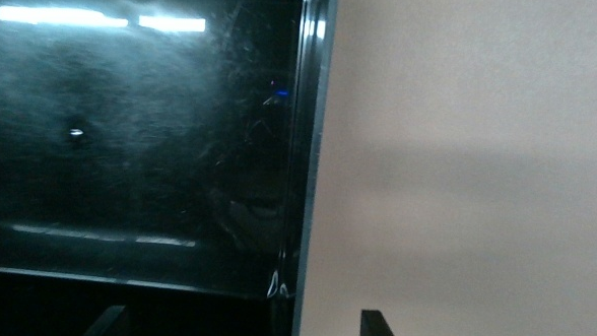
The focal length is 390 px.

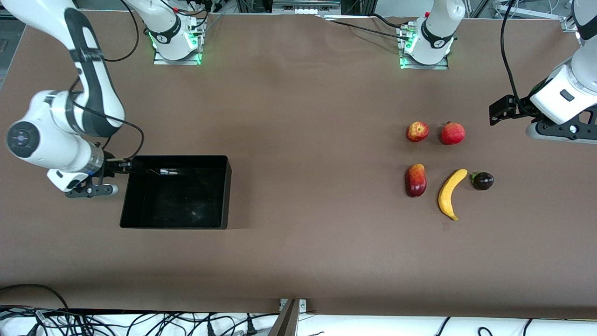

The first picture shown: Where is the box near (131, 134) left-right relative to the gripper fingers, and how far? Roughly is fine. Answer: For the fingers to line up with the box near (131, 134), the hand should shift 88 mm to the left.
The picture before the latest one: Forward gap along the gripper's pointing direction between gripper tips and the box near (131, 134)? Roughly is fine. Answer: Only counting the approach direction, the box near (131, 134) is forward of the fingertip plane by 120 mm.
